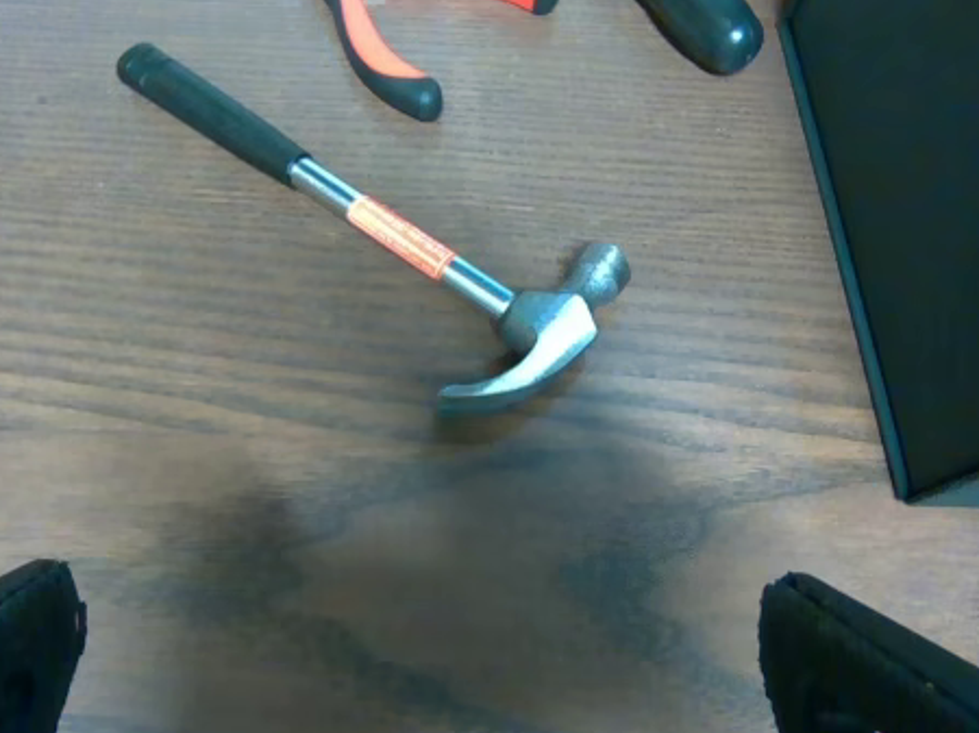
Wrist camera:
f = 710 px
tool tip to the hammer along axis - 3.8 inches
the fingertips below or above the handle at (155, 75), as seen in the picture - below
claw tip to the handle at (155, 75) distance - 8.2 inches
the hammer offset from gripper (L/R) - right 1.3 inches
